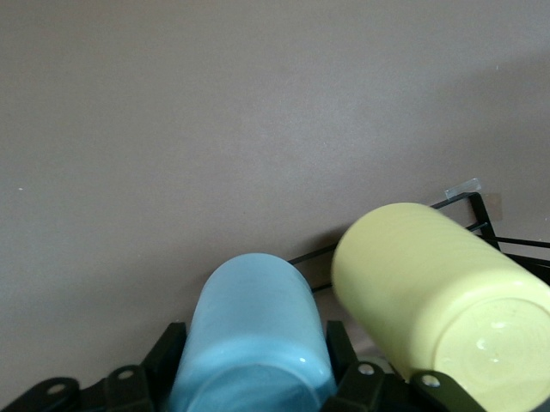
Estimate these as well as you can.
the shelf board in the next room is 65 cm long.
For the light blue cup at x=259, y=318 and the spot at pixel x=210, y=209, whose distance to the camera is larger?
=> The spot at pixel x=210, y=209.
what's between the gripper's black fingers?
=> there's a light blue cup between the fingers.
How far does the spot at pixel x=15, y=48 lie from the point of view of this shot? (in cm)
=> 24.8 centimetres.
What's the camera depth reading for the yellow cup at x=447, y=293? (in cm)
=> 11.3 centimetres.
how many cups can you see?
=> two cups
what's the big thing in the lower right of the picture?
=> it's a pale yellow cup tipped on an angle.
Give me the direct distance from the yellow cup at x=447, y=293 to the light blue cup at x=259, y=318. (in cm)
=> 6.7 centimetres.
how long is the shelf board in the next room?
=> the shelf board is 65 cm long.
